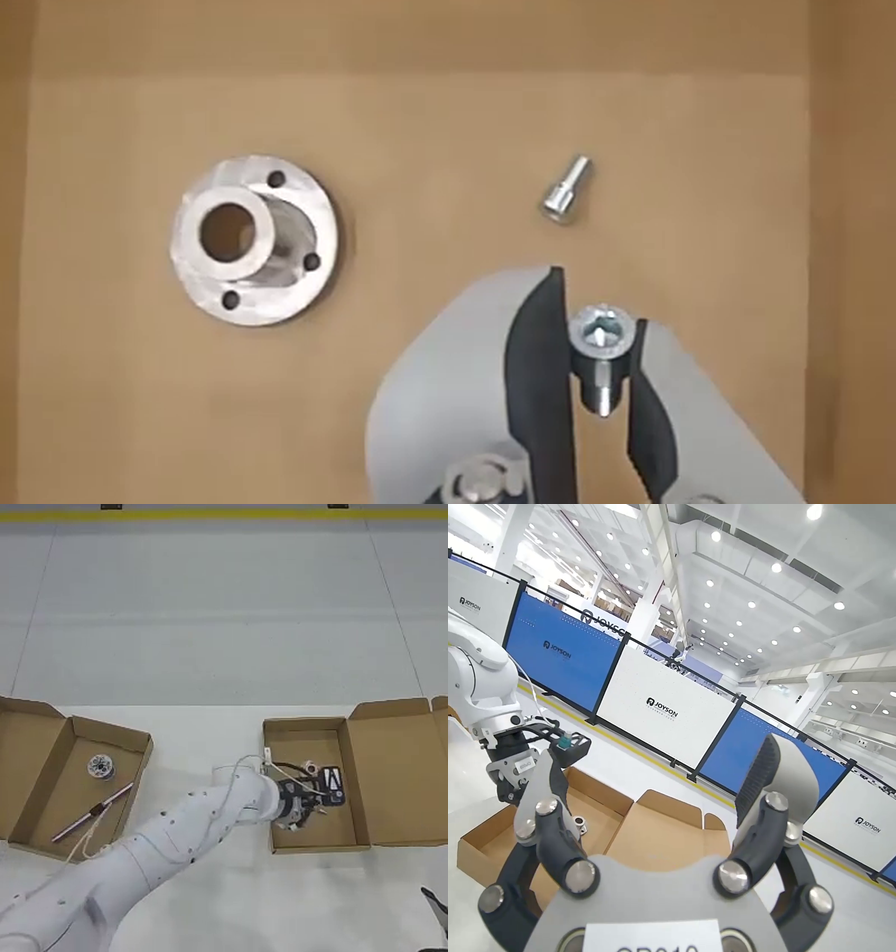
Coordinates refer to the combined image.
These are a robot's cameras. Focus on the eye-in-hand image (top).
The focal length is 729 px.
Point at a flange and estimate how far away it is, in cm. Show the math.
Pixel: (256, 261)
Endpoints: (190, 297), (322, 187)
Span in pixels = sqrt((322 - 190)**2 + (297 - 187)**2) = 172 px
Real span ~ 5.6 cm
Distance = focal length * real span / span in pixels = 729 * 5.6 / 172 = 23.7 cm
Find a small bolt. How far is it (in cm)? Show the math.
Pixel: (600, 355)
Endpoints: (605, 305), (605, 416)
Span in pixels = 416 - 305 = 111 px
Real span ~ 2.0 cm
Distance = focal length * real span / span in pixels = 729 * 2.0 / 111 = 13.1 cm
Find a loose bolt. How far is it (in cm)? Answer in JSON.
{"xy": [563, 190], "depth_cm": 22.8}
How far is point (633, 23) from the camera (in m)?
0.23
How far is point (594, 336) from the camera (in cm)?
13.1
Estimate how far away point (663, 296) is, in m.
0.23
